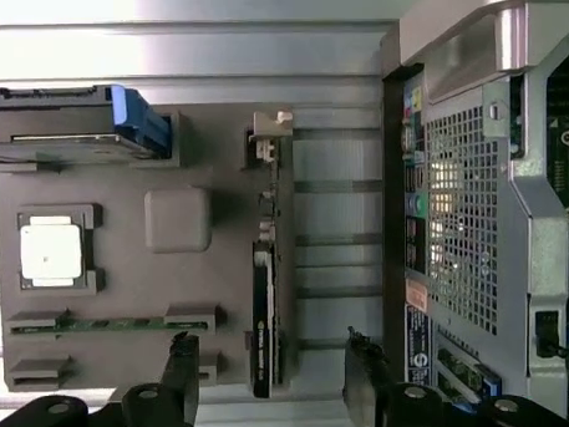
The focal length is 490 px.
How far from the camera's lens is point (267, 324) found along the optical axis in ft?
0.95

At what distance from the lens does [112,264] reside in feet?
1.16

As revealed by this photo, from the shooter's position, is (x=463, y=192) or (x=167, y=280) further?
(x=167, y=280)

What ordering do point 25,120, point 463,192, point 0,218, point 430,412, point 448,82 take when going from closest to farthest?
point 430,412
point 25,120
point 463,192
point 448,82
point 0,218

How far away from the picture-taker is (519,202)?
0.707 ft

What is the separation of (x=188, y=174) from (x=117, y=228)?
2.57 inches

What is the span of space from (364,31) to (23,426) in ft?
1.14

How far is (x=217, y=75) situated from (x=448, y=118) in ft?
0.55

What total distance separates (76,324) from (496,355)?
26.9 centimetres

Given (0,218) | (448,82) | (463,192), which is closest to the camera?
(463,192)

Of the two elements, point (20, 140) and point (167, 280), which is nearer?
point (20, 140)

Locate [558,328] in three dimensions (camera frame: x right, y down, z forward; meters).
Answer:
(0.115, 0.048, 0.213)

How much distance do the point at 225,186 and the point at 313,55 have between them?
11.7 cm

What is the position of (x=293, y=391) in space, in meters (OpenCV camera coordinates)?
(0.006, 0.136, 0.378)

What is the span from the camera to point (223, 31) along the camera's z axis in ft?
1.18

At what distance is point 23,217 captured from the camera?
0.33 m

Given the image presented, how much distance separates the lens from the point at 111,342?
1.164ft

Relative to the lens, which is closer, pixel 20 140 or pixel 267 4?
pixel 20 140

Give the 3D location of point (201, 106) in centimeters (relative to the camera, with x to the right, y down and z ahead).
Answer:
(-6.1, -7.8, 35.3)

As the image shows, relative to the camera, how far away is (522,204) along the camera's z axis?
0.703 feet

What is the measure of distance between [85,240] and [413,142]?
0.24 metres

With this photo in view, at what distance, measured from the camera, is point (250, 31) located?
359 mm

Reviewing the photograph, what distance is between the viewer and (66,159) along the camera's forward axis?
30.9cm
